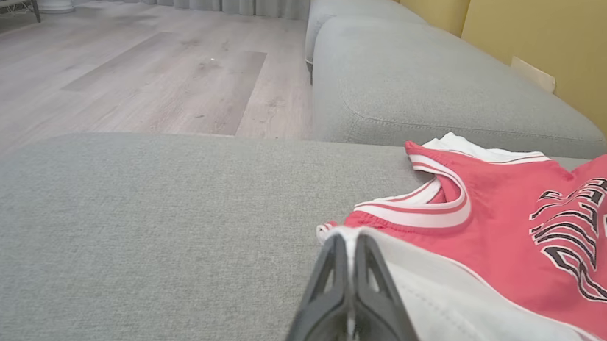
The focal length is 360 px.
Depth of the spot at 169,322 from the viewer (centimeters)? 20.0 centimeters, roughly.
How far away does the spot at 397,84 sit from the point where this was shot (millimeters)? About 710 millimeters.
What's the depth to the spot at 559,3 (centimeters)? I'd say 92.3 centimeters.
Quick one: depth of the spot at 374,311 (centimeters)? The camera is 7.4 centimeters from the spot at 374,311.
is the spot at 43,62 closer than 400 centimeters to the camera yes
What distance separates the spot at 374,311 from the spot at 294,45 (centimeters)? 270.9 centimeters
